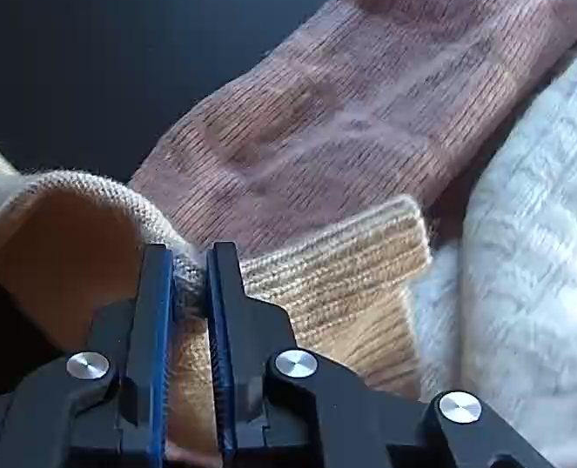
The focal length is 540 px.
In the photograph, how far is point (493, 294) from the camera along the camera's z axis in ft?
0.572

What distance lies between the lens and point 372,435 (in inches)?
3.02

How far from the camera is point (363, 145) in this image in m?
0.214

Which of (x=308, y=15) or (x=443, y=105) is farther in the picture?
(x=308, y=15)

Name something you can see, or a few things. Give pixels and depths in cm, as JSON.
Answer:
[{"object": "pink-brown sweater", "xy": [408, 80], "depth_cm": 22.8}]

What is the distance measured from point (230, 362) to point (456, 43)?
0.186 m

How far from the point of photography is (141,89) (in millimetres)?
255

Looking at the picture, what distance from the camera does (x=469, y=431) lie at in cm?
8.0

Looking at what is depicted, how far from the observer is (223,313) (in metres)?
0.108

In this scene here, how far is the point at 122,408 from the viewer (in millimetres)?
81

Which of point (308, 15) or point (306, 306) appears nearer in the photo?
point (306, 306)

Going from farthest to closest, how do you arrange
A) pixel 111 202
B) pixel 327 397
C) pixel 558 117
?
pixel 558 117, pixel 111 202, pixel 327 397

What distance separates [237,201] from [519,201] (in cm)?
11.3

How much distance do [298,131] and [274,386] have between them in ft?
0.533

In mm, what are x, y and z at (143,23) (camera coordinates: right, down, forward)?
(-79, -115, 272)

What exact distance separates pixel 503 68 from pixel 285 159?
103mm

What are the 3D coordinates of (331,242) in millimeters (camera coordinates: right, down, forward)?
(13, 3, 160)

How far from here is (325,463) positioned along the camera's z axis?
71 millimetres
